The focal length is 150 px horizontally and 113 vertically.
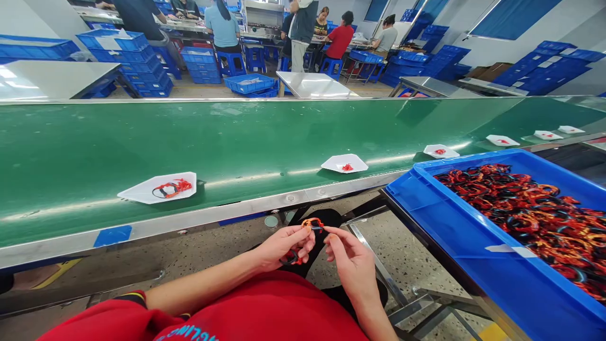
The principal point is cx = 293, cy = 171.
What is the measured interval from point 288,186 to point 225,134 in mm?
323

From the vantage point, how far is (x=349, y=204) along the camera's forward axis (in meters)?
1.165

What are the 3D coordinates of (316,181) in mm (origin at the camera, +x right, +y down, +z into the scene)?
(60, 34, 391)

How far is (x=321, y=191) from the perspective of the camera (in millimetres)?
358

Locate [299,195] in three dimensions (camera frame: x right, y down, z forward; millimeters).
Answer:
(13, 72, 346)

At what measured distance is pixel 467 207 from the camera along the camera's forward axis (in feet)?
0.832

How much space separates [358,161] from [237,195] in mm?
350

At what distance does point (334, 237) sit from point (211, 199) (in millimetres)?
273

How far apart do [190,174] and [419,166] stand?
50.7 cm

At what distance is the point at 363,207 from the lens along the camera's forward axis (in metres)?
0.512

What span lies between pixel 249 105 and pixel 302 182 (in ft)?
1.736

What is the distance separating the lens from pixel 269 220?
2.709 feet

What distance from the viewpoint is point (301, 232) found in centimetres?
26.6

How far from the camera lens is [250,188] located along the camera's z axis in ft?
1.159

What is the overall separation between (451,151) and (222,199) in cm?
79.2

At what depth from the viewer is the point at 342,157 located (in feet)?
1.418

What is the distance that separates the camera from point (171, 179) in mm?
329

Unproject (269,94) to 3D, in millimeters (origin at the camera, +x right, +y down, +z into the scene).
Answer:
(-364, -1544, 2228)
